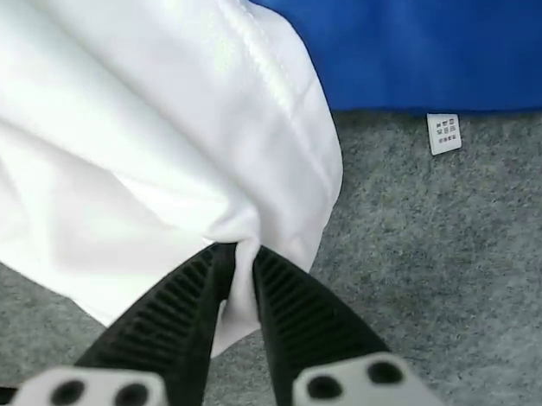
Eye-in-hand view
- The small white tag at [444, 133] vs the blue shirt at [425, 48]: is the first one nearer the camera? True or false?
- false
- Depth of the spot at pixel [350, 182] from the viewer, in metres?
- 0.184 metres
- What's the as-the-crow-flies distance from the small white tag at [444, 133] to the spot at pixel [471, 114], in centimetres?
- 1.5 centimetres
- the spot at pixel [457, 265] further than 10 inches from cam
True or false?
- false
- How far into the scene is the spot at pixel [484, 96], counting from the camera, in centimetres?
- 16.3 centimetres
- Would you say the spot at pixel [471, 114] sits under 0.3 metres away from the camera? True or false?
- true
